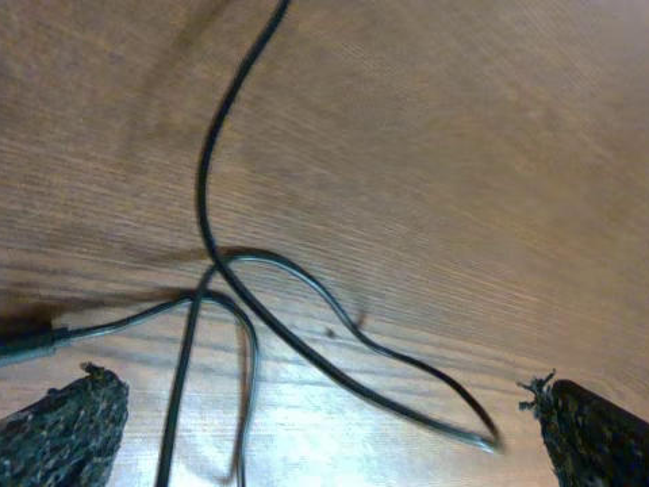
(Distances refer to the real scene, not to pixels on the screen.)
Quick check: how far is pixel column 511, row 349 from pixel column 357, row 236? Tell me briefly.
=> Close to 6.4 inches.
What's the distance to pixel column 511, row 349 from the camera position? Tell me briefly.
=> About 11.6 inches from the camera.
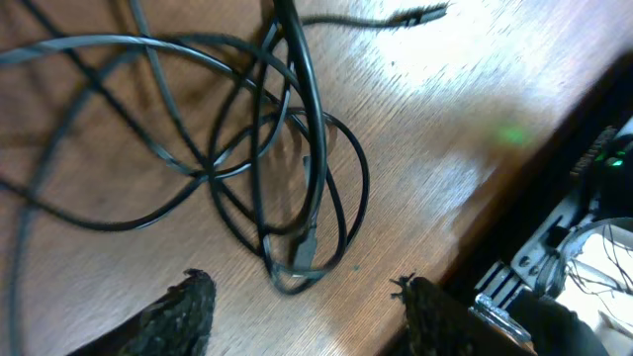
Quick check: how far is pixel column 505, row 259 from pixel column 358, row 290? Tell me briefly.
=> Close to 4.4 inches.
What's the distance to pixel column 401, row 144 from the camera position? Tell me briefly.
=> About 7.4 inches from the camera.
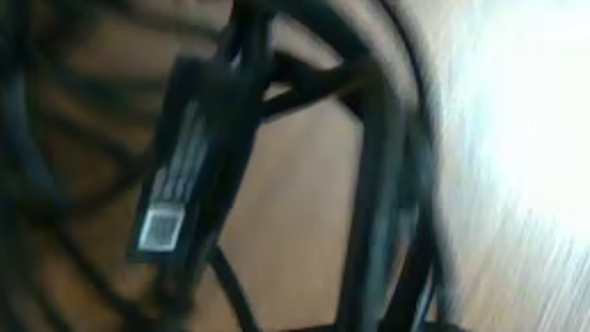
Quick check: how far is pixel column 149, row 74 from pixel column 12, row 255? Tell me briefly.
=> Close to 2.1 inches.
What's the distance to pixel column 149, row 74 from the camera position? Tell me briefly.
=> About 7.3 inches from the camera.
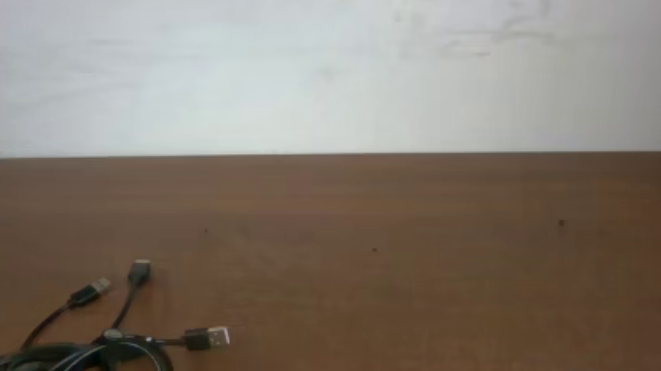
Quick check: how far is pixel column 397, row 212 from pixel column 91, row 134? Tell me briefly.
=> Close to 16.7 inches.
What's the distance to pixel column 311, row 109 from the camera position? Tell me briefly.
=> About 24.5 inches from the camera.
